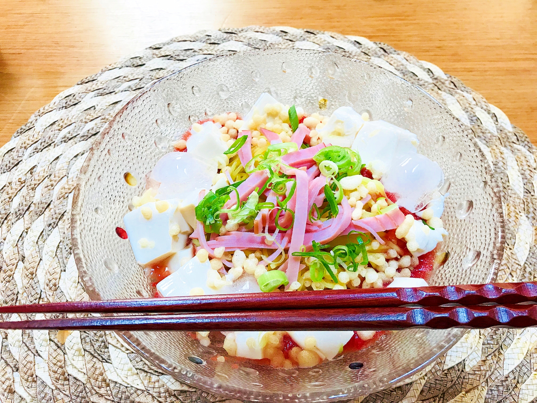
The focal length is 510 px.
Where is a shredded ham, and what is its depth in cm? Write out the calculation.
Pixel: (298, 225)
Edges: (287, 287), (303, 171)
Span in the image = sqrt((303 - 287)^2 + (287 - 171)^2) = 117 px
True span ≈ 5.2 cm
Depth = focal length * true span / span in the image = 510 * 5.2 / 117 = 22.7 cm
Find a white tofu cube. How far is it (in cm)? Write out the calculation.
Pixel: (199, 280)
Edges: (160, 281), (257, 284)
Span in the image = sqrt((257 - 160)^2 + (284 - 281)^2) = 97 px
True span ≈ 4.3 cm
Depth = focal length * true span / span in the image = 510 * 4.3 / 97 = 22.6 cm
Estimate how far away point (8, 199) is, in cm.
28.8
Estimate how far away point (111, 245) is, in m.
0.243
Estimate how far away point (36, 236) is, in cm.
27.6
